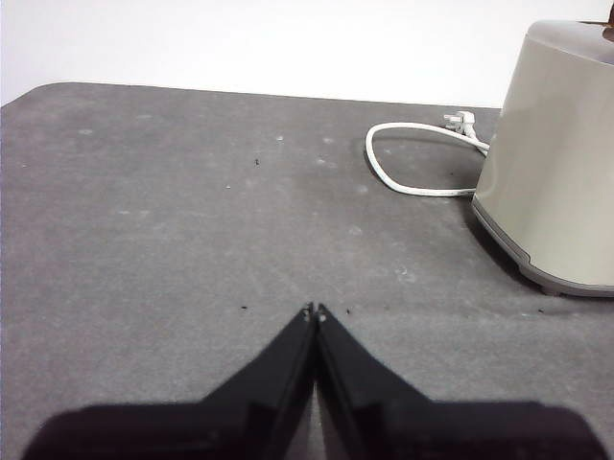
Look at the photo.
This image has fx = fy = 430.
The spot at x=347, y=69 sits 0.739 meters from the camera.
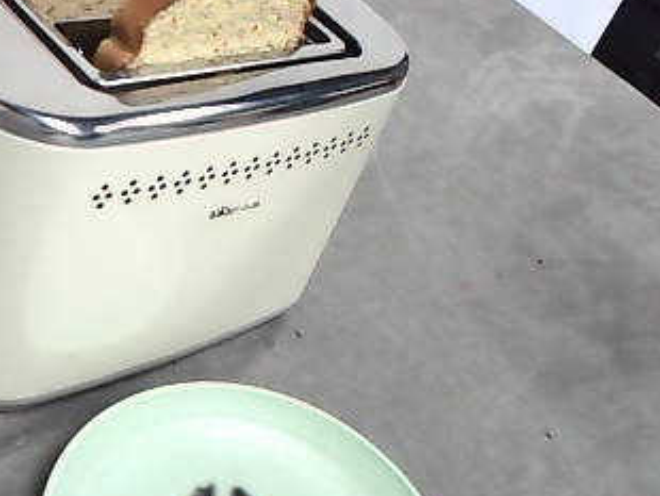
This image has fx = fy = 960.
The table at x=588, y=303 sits 0.733 meters from the camera.
